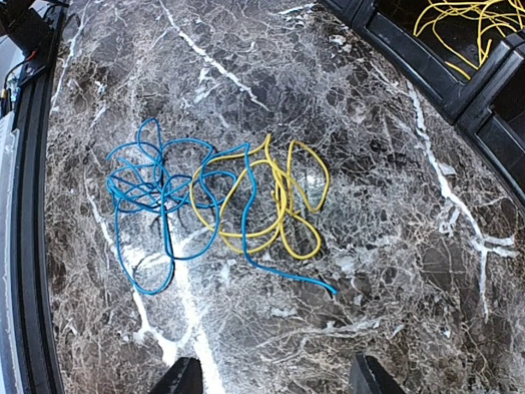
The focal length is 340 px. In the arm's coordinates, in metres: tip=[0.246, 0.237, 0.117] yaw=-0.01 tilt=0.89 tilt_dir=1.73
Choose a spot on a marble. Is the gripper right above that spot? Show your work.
Marble: at (210, 47)
Going straight down, the gripper lands at: (313, 359)
Error right in the image ~ -0.090 m
Error up in the image ~ 0.283 m
Image right, in the arm's axes = (cos(yaw), sin(yaw)) = (cos(-0.01), sin(-0.01)) = (1.000, -0.010)
Image up, in the arm's axes = (-sin(yaw), cos(yaw)) = (0.010, 1.000)
Move = error right * image right + error up * image up = -0.090 * (1.000, -0.010) + 0.283 * (0.010, 1.000) = (-0.087, 0.284) m
New position = tip + move = (0.246, 0.237) + (-0.087, 0.284) = (0.159, 0.521) m
Length of the move = sqrt((-0.087)**2 + 0.284**2) = 0.297 m
Lined up (within 0.02 m)? 0.297 >= 0.02, so no
